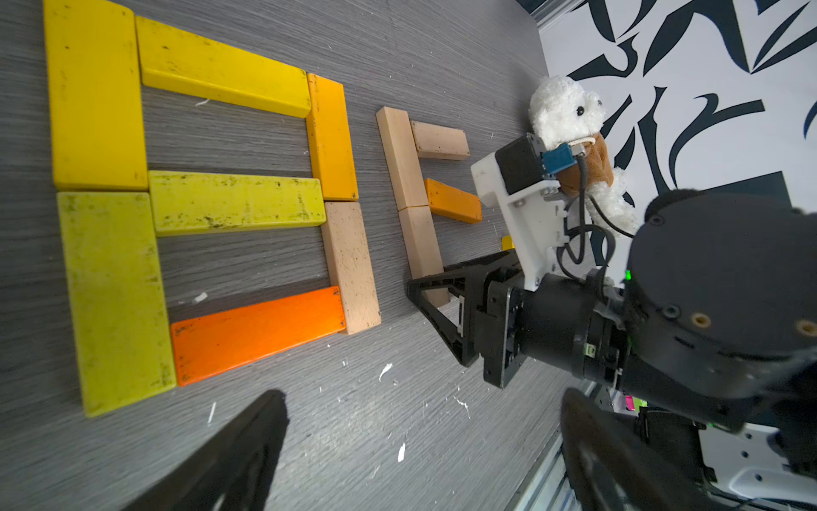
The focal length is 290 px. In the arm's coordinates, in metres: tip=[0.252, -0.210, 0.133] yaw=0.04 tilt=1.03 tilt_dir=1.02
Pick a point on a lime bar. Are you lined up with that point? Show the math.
Lime bar: at (236, 201)
Spot straight below the gripper: (287, 379)
Gap right in the picture ≈ -0.047 m
Gap up in the picture ≈ 0.092 m
Picture right, in the arm's axes = (cos(yaw), sin(yaw)) = (cos(0.04), sin(0.04)) = (0.999, 0.040)
Picture up, in the arm's axes = (-sin(yaw), cos(yaw)) = (-0.040, 0.999)
Move = gap right * picture right + gap up * picture up = -0.047 * (0.999, 0.040) + 0.092 * (-0.040, 0.999) = (-0.051, 0.090) m
New position = tip + move = (0.252, -0.210) + (-0.051, 0.090) = (0.201, -0.120) m
Length of the move = sqrt((-0.051)^2 + 0.090^2) = 0.103 m
Lined up (within 0.02 m)? 0.103 >= 0.02, so no
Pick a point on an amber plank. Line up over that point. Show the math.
Amber plank: at (331, 137)
Spot straight below the gripper: (287, 379)
Gap right in the picture ≈ 0.003 m
Gap up in the picture ≈ 0.158 m
Picture right, in the arm's axes = (cos(yaw), sin(yaw)) = (cos(0.04), sin(0.04)) = (0.999, 0.040)
Picture up, in the arm's axes = (-sin(yaw), cos(yaw)) = (-0.040, 0.999)
Move = gap right * picture right + gap up * picture up = 0.003 * (0.999, 0.040) + 0.158 * (-0.040, 0.999) = (-0.003, 0.158) m
New position = tip + move = (0.252, -0.210) + (-0.003, 0.158) = (0.249, -0.052) m
Length of the move = sqrt((-0.003)^2 + 0.158^2) = 0.158 m
Lined up before moving (within 0.02 m)? 0.158 >= 0.02, so no
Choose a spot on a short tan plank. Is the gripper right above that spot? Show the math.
Short tan plank: at (439, 139)
Spot straight below the gripper: (287, 379)
Gap right in the picture ≈ 0.124 m
Gap up in the picture ≈ 0.217 m
Picture right, in the arm's axes = (cos(yaw), sin(yaw)) = (cos(0.04), sin(0.04)) = (0.999, 0.040)
Picture up, in the arm's axes = (-sin(yaw), cos(yaw)) = (-0.040, 0.999)
Move = gap right * picture right + gap up * picture up = 0.124 * (0.999, 0.040) + 0.217 * (-0.040, 0.999) = (0.115, 0.222) m
New position = tip + move = (0.252, -0.210) + (0.115, 0.222) = (0.367, 0.012) m
Length of the move = sqrt(0.115^2 + 0.222^2) = 0.250 m
Lined up (within 0.02 m)? 0.250 >= 0.02, so no
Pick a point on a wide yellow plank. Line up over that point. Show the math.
Wide yellow plank: at (95, 95)
Spot straight below the gripper: (287, 379)
Gap right in the picture ≈ -0.111 m
Gap up in the picture ≈ 0.122 m
Picture right, in the arm's axes = (cos(yaw), sin(yaw)) = (cos(0.04), sin(0.04)) = (0.999, 0.040)
Picture up, in the arm's axes = (-sin(yaw), cos(yaw)) = (-0.040, 0.999)
Move = gap right * picture right + gap up * picture up = -0.111 * (0.999, 0.040) + 0.122 * (-0.040, 0.999) = (-0.116, 0.117) m
New position = tip + move = (0.252, -0.210) + (-0.116, 0.117) = (0.136, -0.093) m
Length of the move = sqrt((-0.116)^2 + 0.117^2) = 0.165 m
Lined up before moving (within 0.02 m)? 0.165 >= 0.02, so no
